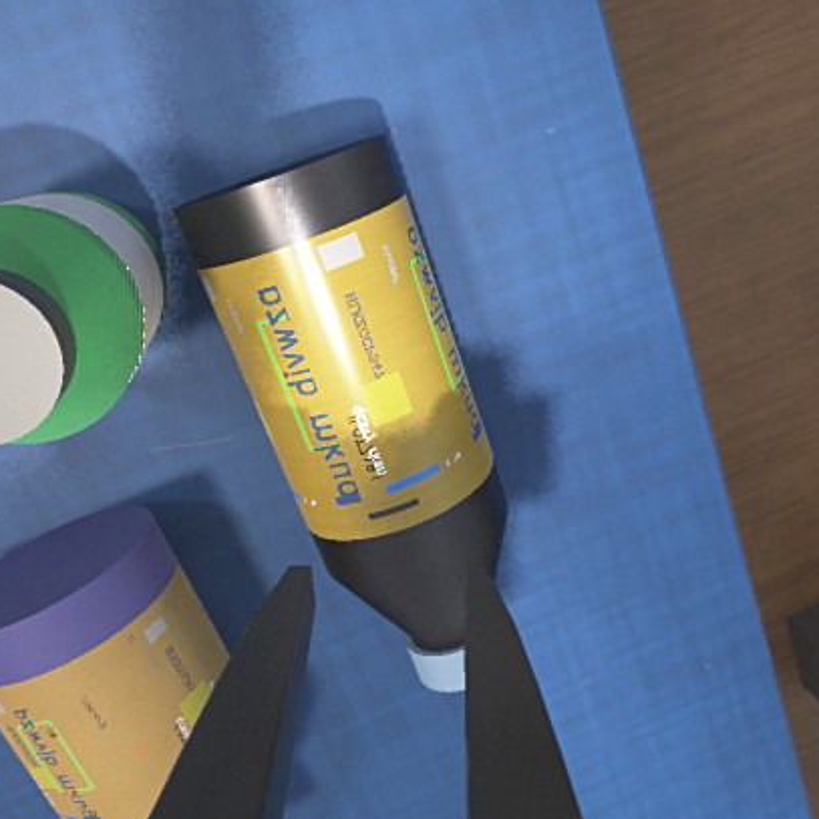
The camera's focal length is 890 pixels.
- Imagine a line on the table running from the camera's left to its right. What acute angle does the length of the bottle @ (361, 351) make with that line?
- 71 deg
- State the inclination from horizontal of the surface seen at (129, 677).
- 28 deg
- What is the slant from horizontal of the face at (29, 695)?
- 16 deg
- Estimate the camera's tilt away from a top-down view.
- 19 deg
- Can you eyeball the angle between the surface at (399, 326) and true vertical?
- 62 deg
